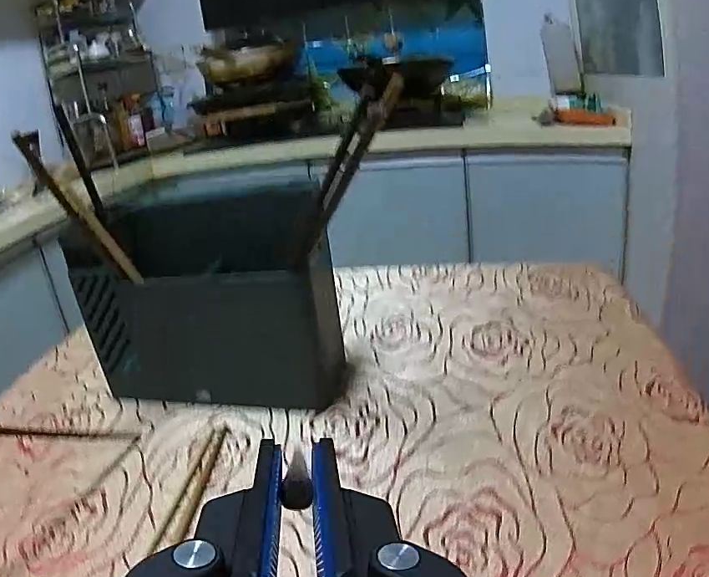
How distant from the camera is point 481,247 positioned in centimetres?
118.8

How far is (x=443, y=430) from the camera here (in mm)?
347

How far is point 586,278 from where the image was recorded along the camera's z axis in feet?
1.812

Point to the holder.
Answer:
(218, 335)

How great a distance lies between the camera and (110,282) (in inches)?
14.61

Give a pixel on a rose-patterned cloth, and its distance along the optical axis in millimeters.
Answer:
[510, 452], 317 millimeters

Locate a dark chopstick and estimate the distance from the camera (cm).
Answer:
(297, 482), 11.4 cm

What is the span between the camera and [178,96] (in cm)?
164.7

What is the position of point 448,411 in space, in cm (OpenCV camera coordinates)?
(7.1, 8.9, 36.8)

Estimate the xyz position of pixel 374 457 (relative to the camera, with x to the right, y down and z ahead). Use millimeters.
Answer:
(15, 112, 329)

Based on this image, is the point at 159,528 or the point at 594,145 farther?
the point at 594,145

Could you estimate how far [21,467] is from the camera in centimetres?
33.7

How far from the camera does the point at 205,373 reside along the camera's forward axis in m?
0.390

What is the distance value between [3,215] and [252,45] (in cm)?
81.1

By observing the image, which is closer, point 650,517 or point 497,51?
point 650,517

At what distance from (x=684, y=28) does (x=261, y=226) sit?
81.1 cm

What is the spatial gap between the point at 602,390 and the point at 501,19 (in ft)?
4.756

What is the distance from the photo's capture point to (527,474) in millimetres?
296

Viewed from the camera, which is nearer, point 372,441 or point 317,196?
point 317,196

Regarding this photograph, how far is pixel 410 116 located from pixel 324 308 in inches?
41.19
